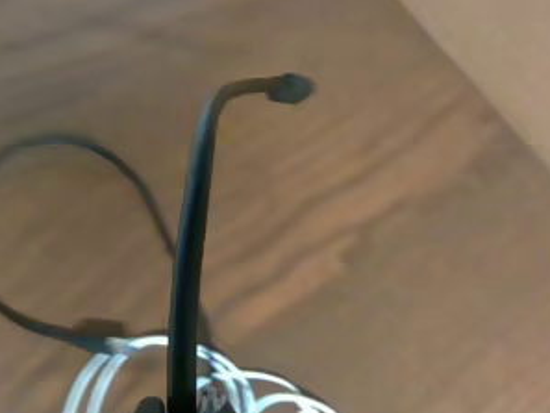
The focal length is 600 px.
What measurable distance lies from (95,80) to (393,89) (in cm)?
21.9

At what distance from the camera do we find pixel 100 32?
426mm

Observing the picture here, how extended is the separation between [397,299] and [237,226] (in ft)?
0.37

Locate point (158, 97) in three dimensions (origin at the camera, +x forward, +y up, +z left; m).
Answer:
(0.416, 0.076, 0.082)

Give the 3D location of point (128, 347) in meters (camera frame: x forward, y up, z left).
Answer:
(0.341, -0.083, 0.086)

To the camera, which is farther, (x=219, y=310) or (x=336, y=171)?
(x=336, y=171)

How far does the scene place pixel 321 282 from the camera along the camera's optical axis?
39.1 centimetres

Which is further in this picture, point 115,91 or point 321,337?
point 115,91

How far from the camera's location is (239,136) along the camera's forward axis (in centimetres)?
42.0

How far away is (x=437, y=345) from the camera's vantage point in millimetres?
395

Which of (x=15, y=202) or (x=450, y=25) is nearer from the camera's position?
(x=15, y=202)

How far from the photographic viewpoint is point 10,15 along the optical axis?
1.353 feet

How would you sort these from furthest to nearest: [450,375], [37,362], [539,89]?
[539,89], [450,375], [37,362]

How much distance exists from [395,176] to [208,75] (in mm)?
149

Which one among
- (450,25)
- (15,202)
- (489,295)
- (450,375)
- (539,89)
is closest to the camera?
(15,202)

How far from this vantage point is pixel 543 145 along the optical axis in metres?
0.48

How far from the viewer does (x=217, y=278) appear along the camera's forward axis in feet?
1.22

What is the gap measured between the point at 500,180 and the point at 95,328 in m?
0.30

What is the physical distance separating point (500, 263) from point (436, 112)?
0.395 feet

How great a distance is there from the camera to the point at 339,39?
0.48 meters

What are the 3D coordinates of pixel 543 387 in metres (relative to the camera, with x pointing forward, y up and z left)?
(0.401, -0.114, -0.165)

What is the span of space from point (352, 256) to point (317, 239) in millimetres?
25

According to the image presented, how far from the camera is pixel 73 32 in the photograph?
42.0 cm
